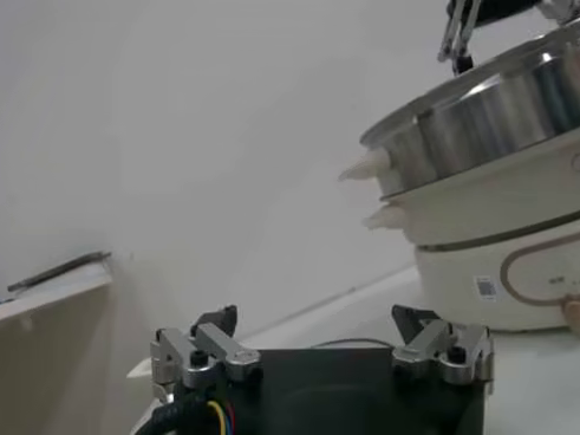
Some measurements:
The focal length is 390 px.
From the camera, how far is the point at column 473, row 287, in centimeters? Reply in plain English. It's about 33.1 centimetres away.
From where this photo was taken, how far away is the point at column 325, row 338, in centimeters? Reply in plain English. 55.5 centimetres from the camera.
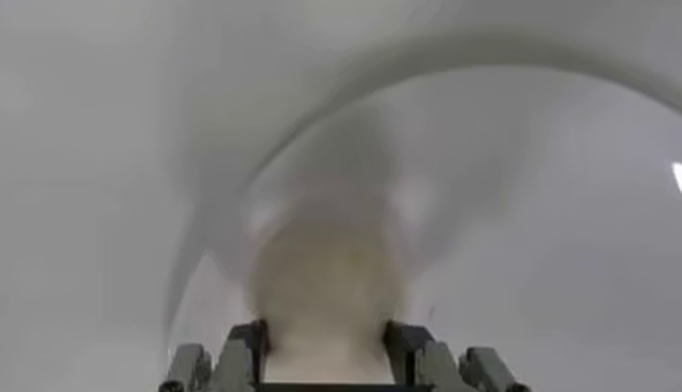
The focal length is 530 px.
From the camera, how far is the point at column 95, row 196, in centimeters? Reply in plain English. It's about 24.9 centimetres away.
From where this photo was taken, how far away is the point at column 112, row 13, in centimeters? Reply in plain English. 25.2 centimetres from the camera.
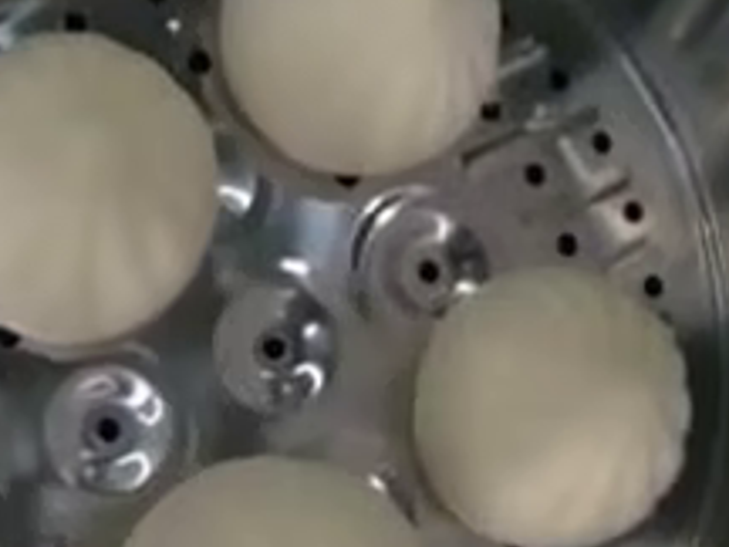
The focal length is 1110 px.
From the camera, how far is the point at column 713, row 18, in centimeters? Reply in plain English. It's about 32.1 centimetres away.
From where this photo was taken, how far away is the point at column 464, row 511, in centimeters? Reply in plain English. 30.1 centimetres from the camera.
